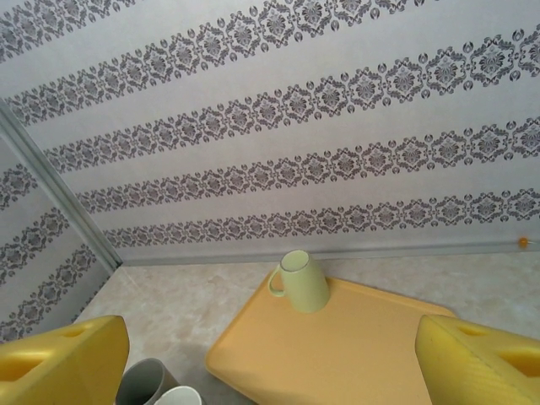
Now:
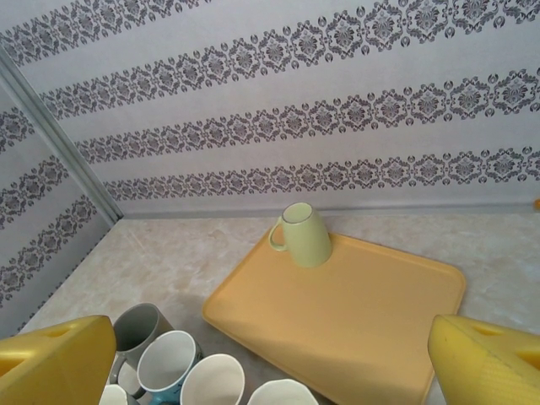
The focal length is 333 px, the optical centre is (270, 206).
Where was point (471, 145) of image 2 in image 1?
[454, 190]
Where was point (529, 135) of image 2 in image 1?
[506, 180]
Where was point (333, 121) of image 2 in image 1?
[325, 171]
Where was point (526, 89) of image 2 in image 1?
[498, 141]
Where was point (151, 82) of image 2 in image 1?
[151, 138]
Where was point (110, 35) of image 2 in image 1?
[114, 98]
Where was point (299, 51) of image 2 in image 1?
[290, 111]
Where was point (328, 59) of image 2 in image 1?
[317, 117]
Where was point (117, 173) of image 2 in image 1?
[117, 222]
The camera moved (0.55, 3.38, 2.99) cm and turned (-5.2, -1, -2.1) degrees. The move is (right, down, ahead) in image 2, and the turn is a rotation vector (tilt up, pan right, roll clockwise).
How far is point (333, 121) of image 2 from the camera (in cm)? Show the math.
In image 1: (325, 171)
Lens distortion: small
Without the rotation = (325, 171) rotated by (5.2, 1, 2.1) degrees = (334, 142)
Shift in y = 142 - 121 = 21 px
Pixels from centre = 142 - 206 = -64 px
Depth = (focal length * move down - pixels from centre * move ahead) / shift = (333 * 3.38 - (-64) * 2.99) / 21 = (1125.54 - (-191.36)) / 21 = 1316.9 / 21 = 62.7 cm
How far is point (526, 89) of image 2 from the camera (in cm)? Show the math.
In image 1: (498, 141)
Lens distortion: small
Without the rotation = (498, 141) rotated by (5.2, 1, 2.1) degrees = (515, 117)
Shift in y = 117 - 89 = 28 px
Pixels from centre = 117 - 206 = -89 px
Depth = (focal length * move down - pixels from centre * move ahead) / shift = (333 * 3.38 - (-89) * 2.99) / 28 = (1125.54 - (-266.11)) / 28 = 1391.65 / 28 = 49.7 cm
